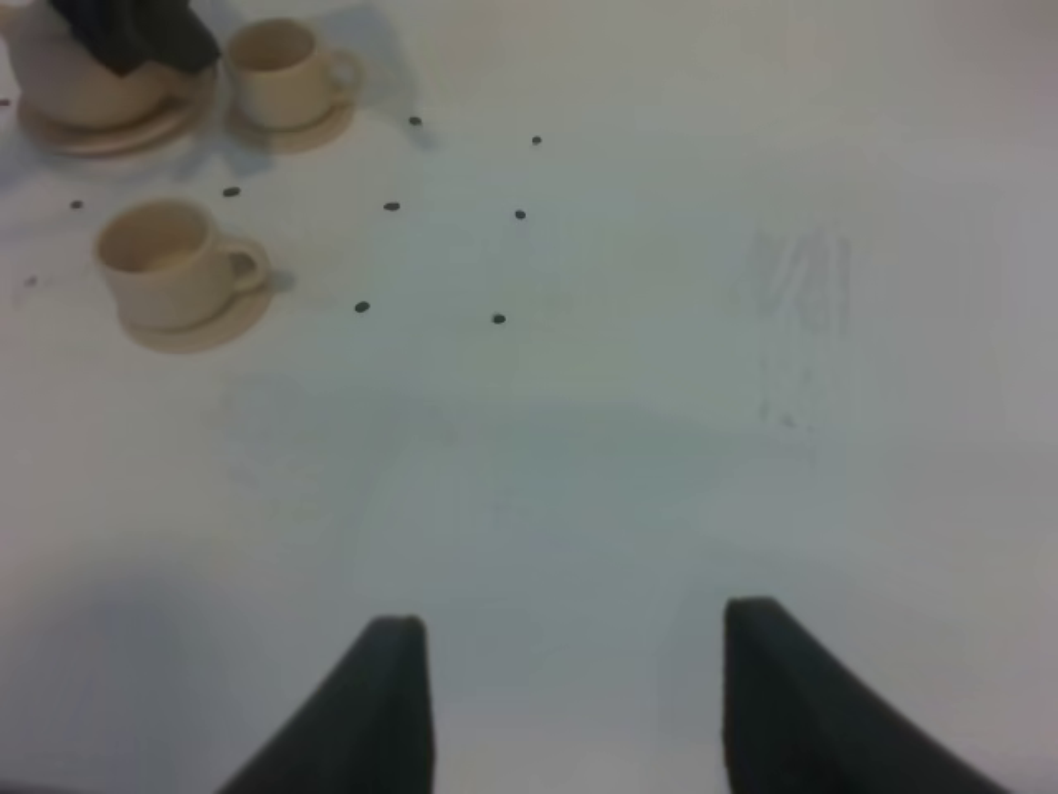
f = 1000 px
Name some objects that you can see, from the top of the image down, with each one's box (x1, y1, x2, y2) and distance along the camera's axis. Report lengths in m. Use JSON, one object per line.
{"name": "beige teapot", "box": [0, 0, 197, 131], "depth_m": 0.488}
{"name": "beige cup", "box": [226, 18, 360, 131], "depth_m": 0.512}
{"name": "beige saucer", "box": [18, 71, 217, 157], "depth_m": 0.539}
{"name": "beige saucer", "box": [226, 103, 354, 154], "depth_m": 0.553}
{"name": "beige cup", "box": [96, 200, 269, 332], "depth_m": 0.465}
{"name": "beige saucer", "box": [121, 285, 273, 354], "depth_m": 0.466}

